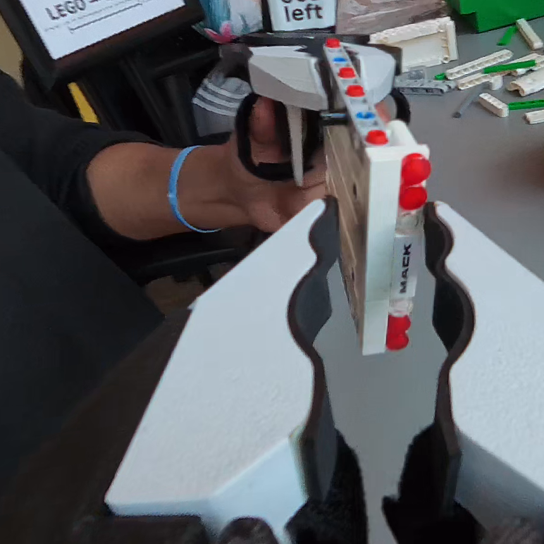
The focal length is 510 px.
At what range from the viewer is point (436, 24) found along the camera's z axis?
489 mm

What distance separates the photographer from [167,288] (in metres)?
0.736

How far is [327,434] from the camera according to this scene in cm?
8.0

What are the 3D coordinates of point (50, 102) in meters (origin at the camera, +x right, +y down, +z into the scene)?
(-0.300, -0.248, 0.818)

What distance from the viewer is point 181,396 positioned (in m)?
0.082

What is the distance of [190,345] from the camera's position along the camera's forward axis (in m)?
0.092

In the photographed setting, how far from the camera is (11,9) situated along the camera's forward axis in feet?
1.742

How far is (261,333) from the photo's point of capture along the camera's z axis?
9.2cm

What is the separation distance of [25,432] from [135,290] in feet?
0.509

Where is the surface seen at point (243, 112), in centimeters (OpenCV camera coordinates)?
(-1.0, -7.8, 25.4)

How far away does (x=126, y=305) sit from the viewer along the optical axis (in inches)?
16.73

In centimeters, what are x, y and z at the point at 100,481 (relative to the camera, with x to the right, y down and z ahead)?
(-2.0, 2.6, 7.3)

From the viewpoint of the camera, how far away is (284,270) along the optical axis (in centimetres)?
10.6
